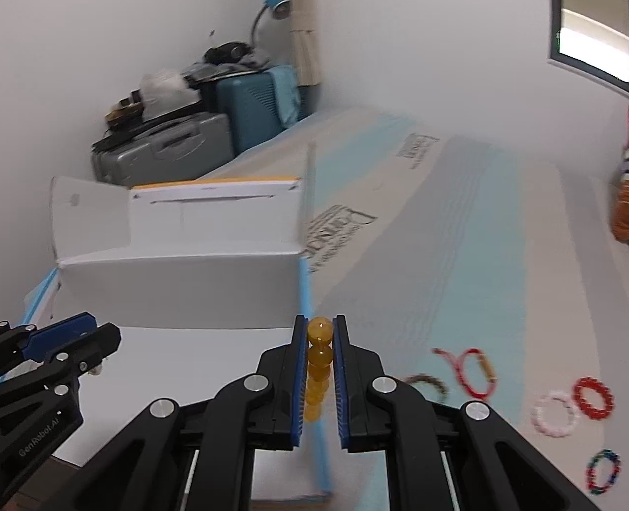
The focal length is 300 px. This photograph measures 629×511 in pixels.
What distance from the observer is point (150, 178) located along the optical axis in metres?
0.745

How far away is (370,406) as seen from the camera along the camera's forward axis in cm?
7.2

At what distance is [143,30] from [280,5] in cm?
55.7

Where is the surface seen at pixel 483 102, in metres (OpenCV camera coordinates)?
(0.644, -0.583, 0.910)

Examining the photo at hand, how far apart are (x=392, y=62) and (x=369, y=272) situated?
0.997 m

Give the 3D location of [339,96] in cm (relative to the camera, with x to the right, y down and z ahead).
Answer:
(10.7, -71.2, 121.5)

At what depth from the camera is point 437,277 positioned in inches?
18.02

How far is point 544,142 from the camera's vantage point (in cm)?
84.2

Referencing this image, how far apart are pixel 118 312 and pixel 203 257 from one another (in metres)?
0.179

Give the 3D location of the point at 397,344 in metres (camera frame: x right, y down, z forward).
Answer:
(0.103, 0.111, 0.355)

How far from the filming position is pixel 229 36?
1.016 m

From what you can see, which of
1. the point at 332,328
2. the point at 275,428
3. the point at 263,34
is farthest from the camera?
the point at 263,34

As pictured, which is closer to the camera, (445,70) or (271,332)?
(271,332)

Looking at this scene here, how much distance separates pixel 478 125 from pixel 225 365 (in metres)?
1.167

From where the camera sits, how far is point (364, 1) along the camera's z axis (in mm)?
901

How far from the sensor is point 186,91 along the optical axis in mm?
801

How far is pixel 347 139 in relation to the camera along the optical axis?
38.15 inches

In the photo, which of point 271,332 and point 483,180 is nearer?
point 271,332

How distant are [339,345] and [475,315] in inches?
14.45

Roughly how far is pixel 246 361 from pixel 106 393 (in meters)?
0.197

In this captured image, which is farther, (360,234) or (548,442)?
(360,234)

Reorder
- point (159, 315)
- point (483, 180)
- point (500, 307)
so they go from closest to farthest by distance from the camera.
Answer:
point (159, 315) → point (500, 307) → point (483, 180)

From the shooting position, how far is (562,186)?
729mm
